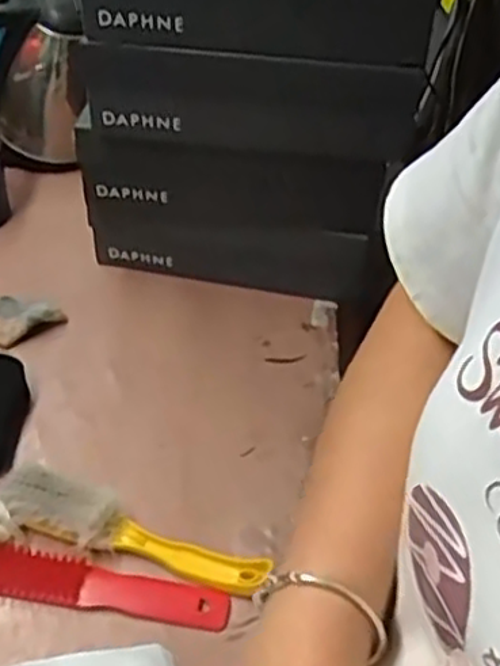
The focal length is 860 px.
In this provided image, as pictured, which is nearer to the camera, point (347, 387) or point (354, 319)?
point (347, 387)

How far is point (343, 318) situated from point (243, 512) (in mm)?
275

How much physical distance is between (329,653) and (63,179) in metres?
0.825

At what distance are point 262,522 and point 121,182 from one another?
357 millimetres

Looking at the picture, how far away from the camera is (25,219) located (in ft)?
3.272

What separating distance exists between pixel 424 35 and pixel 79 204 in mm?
461

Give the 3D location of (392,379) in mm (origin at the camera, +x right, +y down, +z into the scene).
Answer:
(67, 21, 407)

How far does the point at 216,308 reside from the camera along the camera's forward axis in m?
0.908

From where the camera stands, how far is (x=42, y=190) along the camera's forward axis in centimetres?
103.3

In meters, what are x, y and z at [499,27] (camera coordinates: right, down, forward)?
(0.290, -0.355, 0.980)

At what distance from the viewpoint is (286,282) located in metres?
0.906

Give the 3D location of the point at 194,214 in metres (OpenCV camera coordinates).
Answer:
(-0.056, -0.118, 0.860)

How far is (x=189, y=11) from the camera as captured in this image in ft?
2.229

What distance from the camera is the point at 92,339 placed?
0.875 meters

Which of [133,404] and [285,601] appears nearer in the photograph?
[285,601]

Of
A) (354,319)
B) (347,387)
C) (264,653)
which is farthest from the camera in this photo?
(354,319)

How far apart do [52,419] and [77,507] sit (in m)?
0.130

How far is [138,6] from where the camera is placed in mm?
702

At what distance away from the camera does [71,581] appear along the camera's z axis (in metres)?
0.672

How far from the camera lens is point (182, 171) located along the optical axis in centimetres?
82.0

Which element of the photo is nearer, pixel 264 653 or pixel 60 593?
pixel 264 653

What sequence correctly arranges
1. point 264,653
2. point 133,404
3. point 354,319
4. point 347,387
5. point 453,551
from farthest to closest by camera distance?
point 354,319, point 133,404, point 347,387, point 264,653, point 453,551

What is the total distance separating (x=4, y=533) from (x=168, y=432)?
0.554 feet
